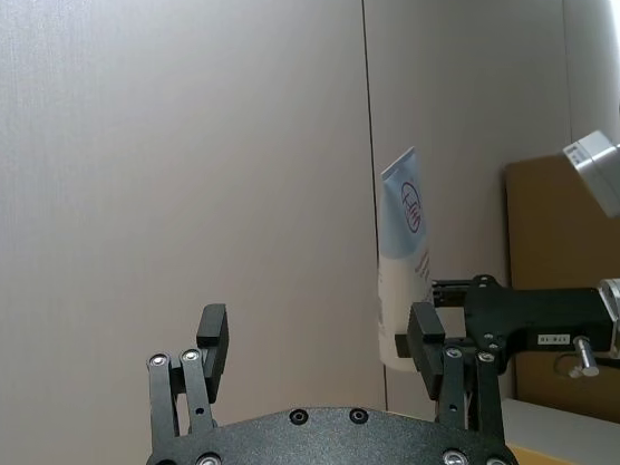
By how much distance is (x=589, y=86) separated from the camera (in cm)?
143.3

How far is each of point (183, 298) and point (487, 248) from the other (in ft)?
2.206

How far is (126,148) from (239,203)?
13.3 cm

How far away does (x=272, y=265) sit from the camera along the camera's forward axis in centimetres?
52.1

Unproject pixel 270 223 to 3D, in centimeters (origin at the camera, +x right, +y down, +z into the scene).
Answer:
(-4.7, -1.1, 52.0)

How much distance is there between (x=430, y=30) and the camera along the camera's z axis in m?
0.776

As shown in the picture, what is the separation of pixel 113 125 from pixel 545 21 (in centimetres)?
122.0

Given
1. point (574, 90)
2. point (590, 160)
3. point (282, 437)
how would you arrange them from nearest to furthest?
point (282, 437) < point (590, 160) < point (574, 90)

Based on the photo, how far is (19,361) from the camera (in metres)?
0.339

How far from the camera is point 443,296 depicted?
0.381 meters

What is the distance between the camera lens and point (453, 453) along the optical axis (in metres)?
0.119

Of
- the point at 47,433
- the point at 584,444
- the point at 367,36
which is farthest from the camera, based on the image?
the point at 584,444

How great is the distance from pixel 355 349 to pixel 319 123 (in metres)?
0.317

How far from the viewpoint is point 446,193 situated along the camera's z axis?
795 millimetres

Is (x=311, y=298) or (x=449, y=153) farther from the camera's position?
(x=449, y=153)

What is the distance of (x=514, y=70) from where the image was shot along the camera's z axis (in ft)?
3.357

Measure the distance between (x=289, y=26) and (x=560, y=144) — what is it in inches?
38.65

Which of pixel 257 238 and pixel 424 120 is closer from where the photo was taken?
pixel 257 238

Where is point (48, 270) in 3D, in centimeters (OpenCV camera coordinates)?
(-21.6, 3.1, 35.7)

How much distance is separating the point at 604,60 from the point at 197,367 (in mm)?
1907

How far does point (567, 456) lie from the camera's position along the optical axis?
700mm

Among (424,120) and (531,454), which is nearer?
(531,454)

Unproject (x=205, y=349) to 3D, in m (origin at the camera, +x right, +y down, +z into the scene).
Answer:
(-0.040, 0.045, 0.169)
